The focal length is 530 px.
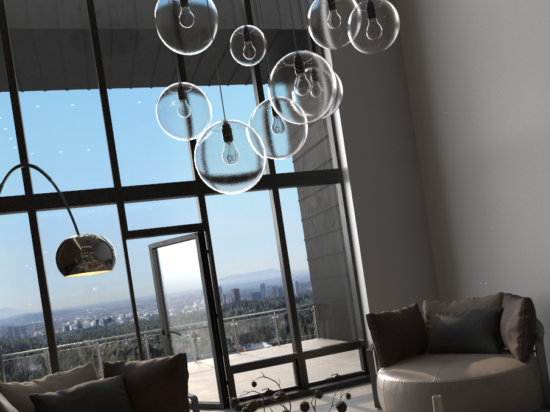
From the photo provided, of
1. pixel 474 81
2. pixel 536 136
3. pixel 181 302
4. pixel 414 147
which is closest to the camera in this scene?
pixel 536 136

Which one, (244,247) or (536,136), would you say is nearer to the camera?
(536,136)

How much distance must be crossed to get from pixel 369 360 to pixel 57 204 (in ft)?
11.2

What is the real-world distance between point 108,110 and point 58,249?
10.5 feet

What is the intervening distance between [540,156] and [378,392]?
8.34 ft

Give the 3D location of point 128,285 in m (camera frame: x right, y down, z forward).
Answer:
(-1.55, 0.84, 5.52)

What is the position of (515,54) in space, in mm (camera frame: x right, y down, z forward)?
(2175, -1349, 5131)

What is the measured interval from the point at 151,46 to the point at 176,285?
2.63 meters

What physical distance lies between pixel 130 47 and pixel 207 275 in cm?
258

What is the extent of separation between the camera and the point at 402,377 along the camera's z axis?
418 centimetres

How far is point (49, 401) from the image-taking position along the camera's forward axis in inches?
134

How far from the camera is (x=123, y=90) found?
232 inches

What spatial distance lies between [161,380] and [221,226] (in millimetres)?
2527

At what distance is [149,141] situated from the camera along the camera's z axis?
19.3 ft

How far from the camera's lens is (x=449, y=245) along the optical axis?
6131mm

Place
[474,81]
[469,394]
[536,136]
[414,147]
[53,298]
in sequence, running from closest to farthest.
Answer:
1. [469,394]
2. [536,136]
3. [53,298]
4. [474,81]
5. [414,147]

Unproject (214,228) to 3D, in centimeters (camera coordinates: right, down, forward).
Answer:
(-67, 26, 593)

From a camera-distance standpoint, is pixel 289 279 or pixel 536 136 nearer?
pixel 536 136

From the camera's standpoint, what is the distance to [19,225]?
5.31m

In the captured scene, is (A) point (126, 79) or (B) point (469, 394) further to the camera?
(A) point (126, 79)

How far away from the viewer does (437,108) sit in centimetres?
623

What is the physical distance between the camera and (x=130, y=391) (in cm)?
371

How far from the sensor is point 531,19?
495cm
